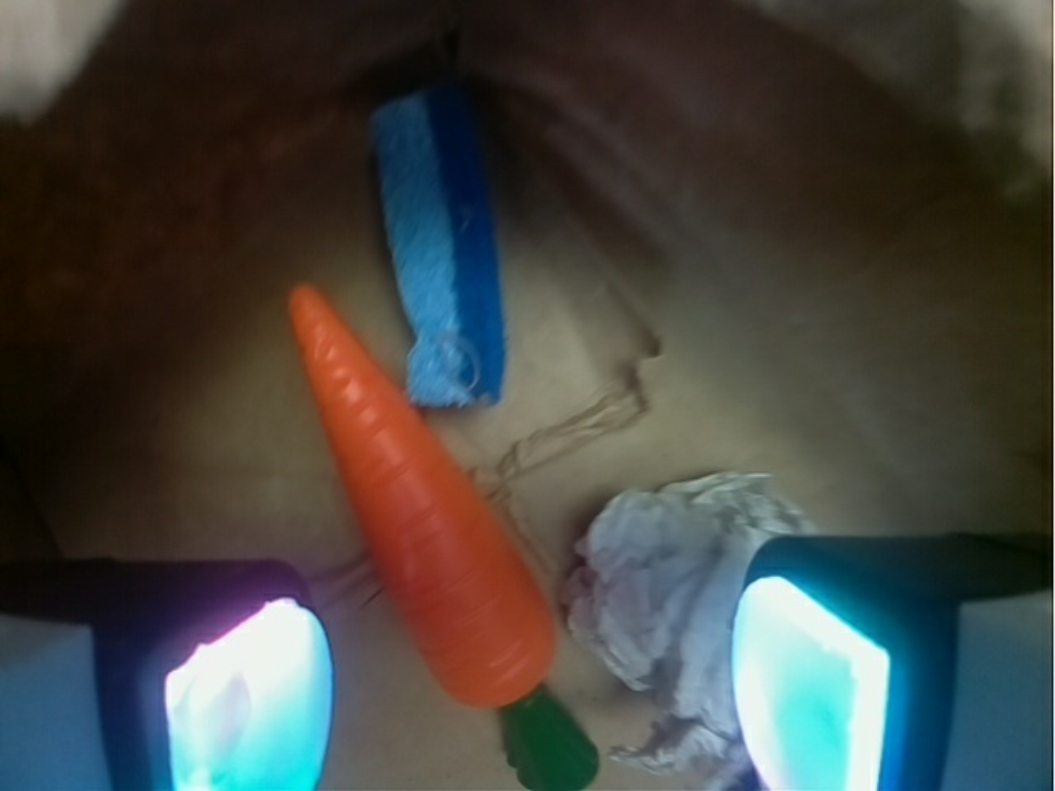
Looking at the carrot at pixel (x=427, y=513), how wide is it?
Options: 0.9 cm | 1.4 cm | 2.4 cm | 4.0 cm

2.4 cm

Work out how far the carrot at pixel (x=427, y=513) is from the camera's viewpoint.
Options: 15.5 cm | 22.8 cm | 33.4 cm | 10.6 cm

10.6 cm

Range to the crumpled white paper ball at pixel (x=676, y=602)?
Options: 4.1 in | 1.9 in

4.1 in

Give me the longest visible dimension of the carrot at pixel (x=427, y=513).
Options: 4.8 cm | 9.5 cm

9.5 cm

